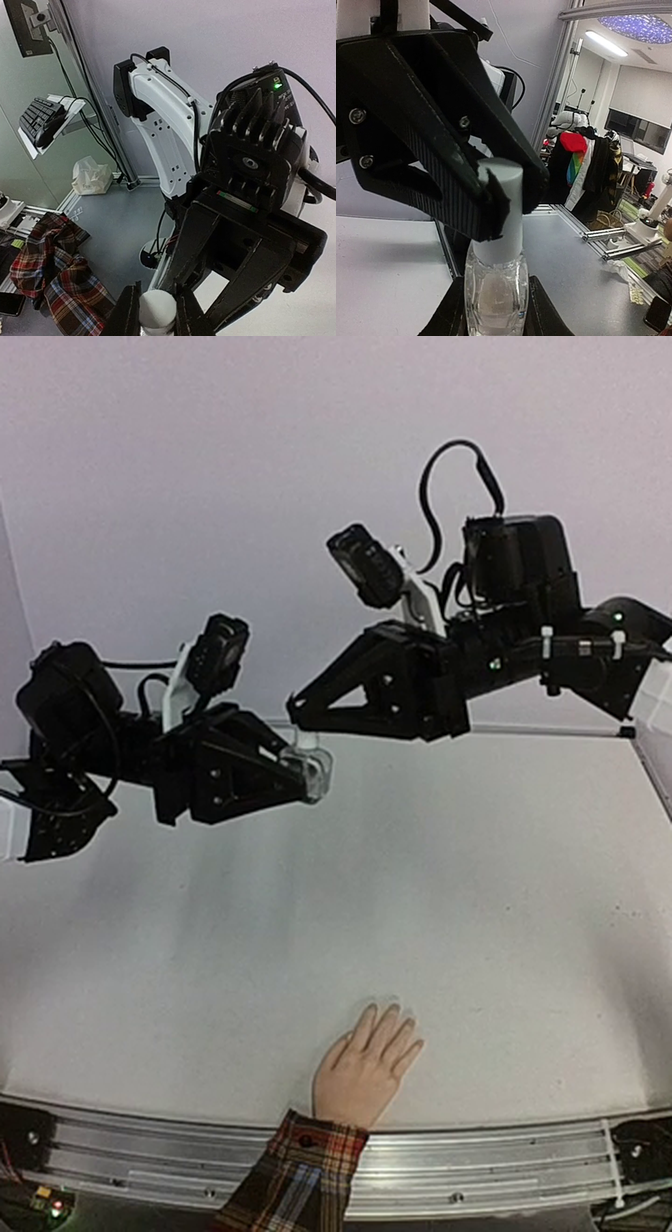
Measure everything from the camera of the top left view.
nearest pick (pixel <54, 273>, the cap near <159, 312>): The cap near <159, 312>.
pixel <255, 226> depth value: 0.139 m.
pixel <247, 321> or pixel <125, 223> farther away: Pixel <125, 223>.
